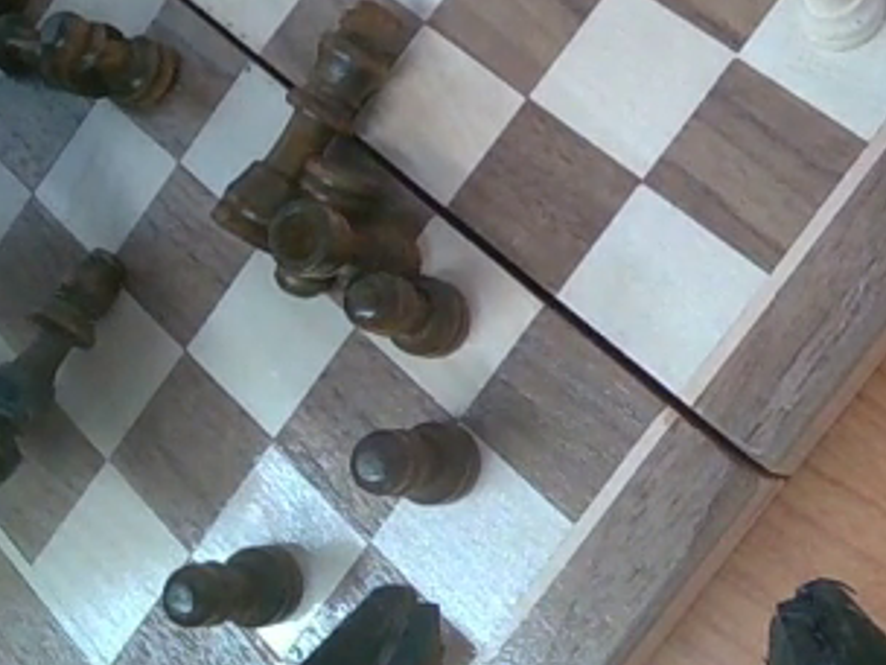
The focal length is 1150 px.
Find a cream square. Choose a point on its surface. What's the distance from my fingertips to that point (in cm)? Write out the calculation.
Where the fingertips would meet: pixel (602, 645), depth: about 9.5 cm
Cream square: pixel (657, 287), depth: about 21.2 cm
Forward = object depth - fingertip depth = 21.2 - 9.5 = 11.7 cm
Right of the fingertips: about 1.1 cm
Down from the fingertips: about -2.5 cm
Straight-line distance = sqrt(forward^2 + right^2 + down^2) = sqrt(11.7^2 + 1.1^2 + (-2.5)^2) = 12.0 cm
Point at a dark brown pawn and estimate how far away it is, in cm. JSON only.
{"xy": [418, 313], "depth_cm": 20.9}
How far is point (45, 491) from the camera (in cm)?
25.2
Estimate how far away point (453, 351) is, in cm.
22.3
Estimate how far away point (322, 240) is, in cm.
20.3
